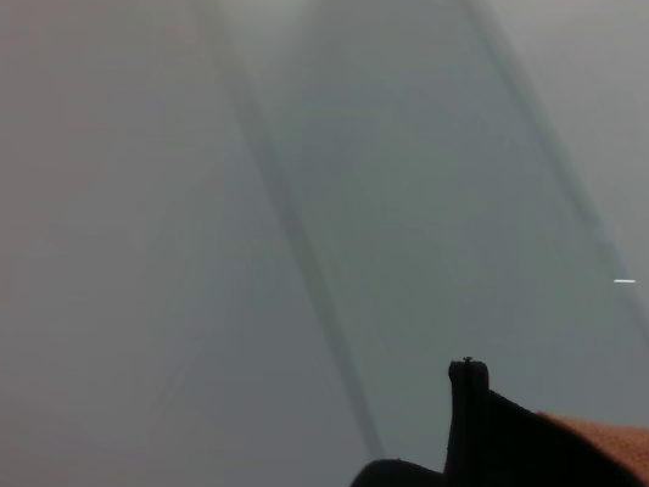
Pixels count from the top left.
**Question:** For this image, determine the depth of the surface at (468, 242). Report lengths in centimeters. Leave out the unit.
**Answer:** 71.1

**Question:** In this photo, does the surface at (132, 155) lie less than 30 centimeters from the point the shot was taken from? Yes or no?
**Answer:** No.

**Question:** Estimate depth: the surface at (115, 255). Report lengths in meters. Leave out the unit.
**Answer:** 0.503

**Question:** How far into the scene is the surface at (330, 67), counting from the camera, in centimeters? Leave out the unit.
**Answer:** 71.6

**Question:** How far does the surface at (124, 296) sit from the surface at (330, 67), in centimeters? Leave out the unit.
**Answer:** 33.2

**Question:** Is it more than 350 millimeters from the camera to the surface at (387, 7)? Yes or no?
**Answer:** Yes.

